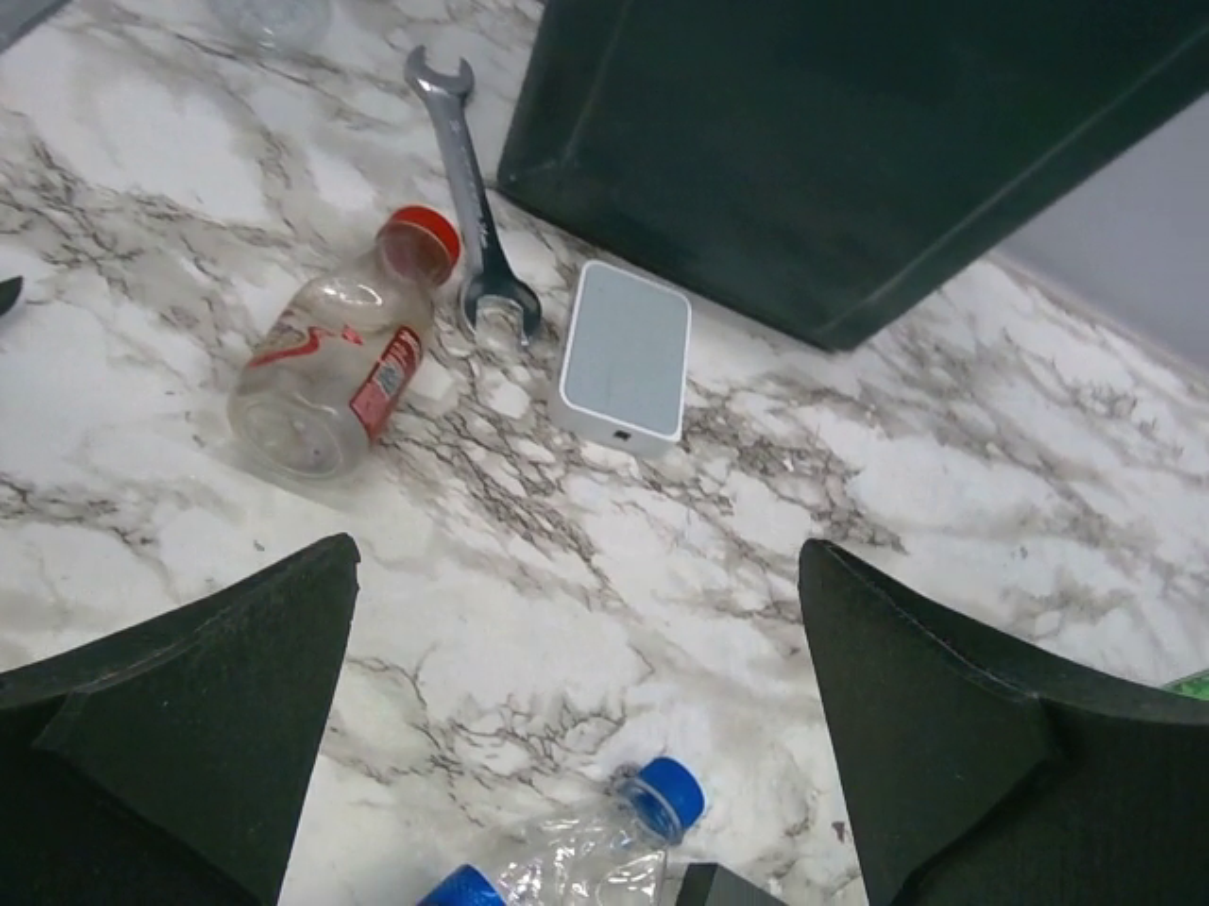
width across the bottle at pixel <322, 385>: 6.3 cm
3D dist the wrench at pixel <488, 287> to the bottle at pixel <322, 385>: 14.3 cm
